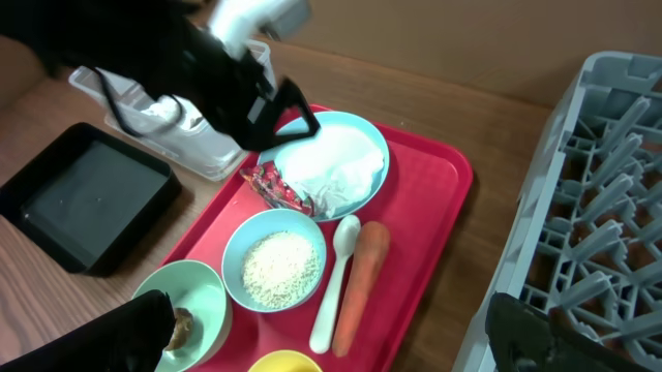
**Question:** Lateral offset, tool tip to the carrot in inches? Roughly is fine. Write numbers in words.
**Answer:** Two inches to the right

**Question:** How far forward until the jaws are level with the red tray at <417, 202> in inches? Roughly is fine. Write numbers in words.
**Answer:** Twelve inches

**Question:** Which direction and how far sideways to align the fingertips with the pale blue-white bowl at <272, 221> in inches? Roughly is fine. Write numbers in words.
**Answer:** Three inches to the left

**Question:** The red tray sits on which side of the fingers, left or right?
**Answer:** Right

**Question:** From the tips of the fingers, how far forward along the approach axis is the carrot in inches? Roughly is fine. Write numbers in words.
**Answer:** Nine inches

